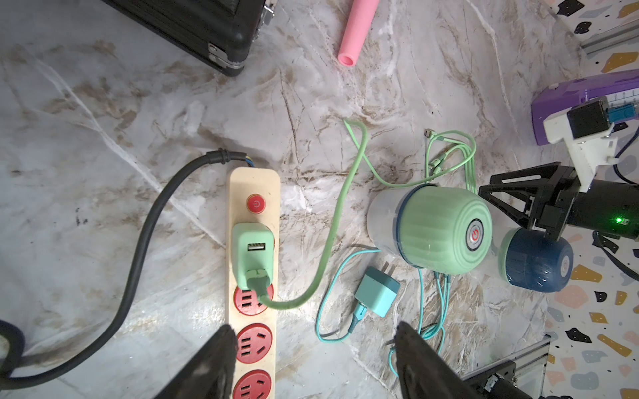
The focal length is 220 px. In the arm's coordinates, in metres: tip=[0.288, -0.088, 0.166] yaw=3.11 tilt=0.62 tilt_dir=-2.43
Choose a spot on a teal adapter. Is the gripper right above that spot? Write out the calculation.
Teal adapter: at (378, 290)
Where the gripper would land: (268, 277)
Gap right in the image ≈ 0.149 m
Gap up in the image ≈ -0.056 m
Image right, in the arm's axes = (cos(yaw), sin(yaw)) = (cos(3.11), sin(3.11)) = (-1.000, 0.032)
Image up, in the arm's axes = (-sin(yaw), cos(yaw)) = (-0.032, -1.000)
Move = gap right × image right + gap up × image up = 0.149 × (-1.000, 0.032) + (-0.056) × (-0.032, -1.000) = (-0.147, 0.061) m
New position = tip + move = (0.288, -0.088) + (-0.147, 0.061) = (0.141, -0.027) m
Length of the move = √((-0.147)² + 0.061²) = 0.159 m
Lined up (within 0.02 m)? 0.159 ≥ 0.02, so no
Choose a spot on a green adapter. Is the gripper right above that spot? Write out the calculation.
Green adapter: at (254, 240)
Where the gripper would land: (268, 277)
Gap right in the image ≈ -0.008 m
Gap up in the image ≈ 0.024 m
Image right, in the arm's axes = (cos(yaw), sin(yaw)) = (cos(3.11), sin(3.11)) = (-1.000, 0.032)
Image up, in the arm's axes = (-sin(yaw), cos(yaw)) = (-0.032, -1.000)
Move = gap right × image right + gap up × image up = -0.008 × (-1.000, 0.032) + 0.024 × (-0.032, -1.000) = (0.007, -0.024) m
New position = tip + move = (0.288, -0.088) + (0.007, -0.024) = (0.295, -0.112) m
Length of the move = √(0.007² + (-0.024)²) = 0.025 m
Lined up (within 0.02 m)? 0.025 ≥ 0.02, so no
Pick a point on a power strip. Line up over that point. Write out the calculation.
Power strip: at (254, 183)
Where the gripper would land: (268, 277)
Gap right in the image ≈ 0.003 m
Gap up in the image ≈ 0.063 m
Image right, in the arm's axes = (cos(yaw), sin(yaw)) = (cos(3.11), sin(3.11)) = (-1.000, 0.032)
Image up, in the arm's axes = (-sin(yaw), cos(yaw)) = (-0.032, -1.000)
Move = gap right × image right + gap up × image up = 0.003 × (-1.000, 0.032) + 0.063 × (-0.032, -1.000) = (-0.005, -0.063) m
New position = tip + move = (0.288, -0.088) + (-0.005, -0.063) = (0.283, -0.151) m
Length of the move = √((-0.005)² + (-0.063)²) = 0.063 m
Lined up before the move (within 0.02 m)? 0.063 ≥ 0.02, so no
